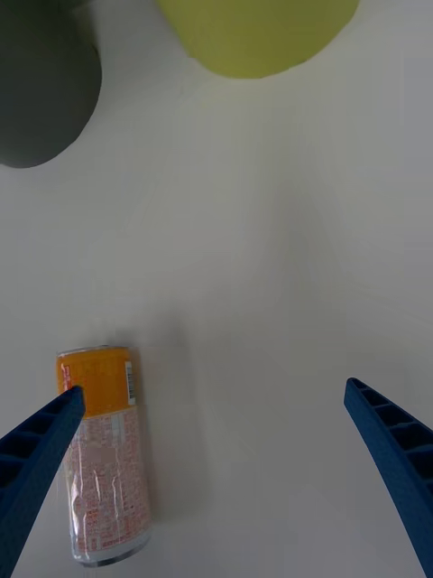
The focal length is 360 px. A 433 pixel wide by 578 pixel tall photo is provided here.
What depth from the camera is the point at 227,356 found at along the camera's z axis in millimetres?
258

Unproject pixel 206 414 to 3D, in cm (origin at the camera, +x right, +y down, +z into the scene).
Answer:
(-0.7, 9.0, 25.6)

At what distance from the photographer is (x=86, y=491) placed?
21.8 centimetres

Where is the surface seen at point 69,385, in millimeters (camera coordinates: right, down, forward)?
(-97, 63, 234)

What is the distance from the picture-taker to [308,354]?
240 millimetres

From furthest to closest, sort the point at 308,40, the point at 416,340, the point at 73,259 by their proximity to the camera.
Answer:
1. the point at 73,259
2. the point at 308,40
3. the point at 416,340

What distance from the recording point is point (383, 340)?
22.7cm

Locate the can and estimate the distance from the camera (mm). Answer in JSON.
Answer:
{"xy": [103, 452], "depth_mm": 225}

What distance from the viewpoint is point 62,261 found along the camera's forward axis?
1.045 feet

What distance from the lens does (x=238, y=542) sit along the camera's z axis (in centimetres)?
23.5

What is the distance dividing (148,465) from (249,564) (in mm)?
93

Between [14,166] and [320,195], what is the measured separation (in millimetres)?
298

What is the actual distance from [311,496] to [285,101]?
0.28 meters

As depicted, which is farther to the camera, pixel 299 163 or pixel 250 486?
pixel 299 163

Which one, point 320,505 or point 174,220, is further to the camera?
point 174,220

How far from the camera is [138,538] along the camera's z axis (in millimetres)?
220

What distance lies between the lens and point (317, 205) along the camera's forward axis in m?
0.25

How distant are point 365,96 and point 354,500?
27.6 centimetres
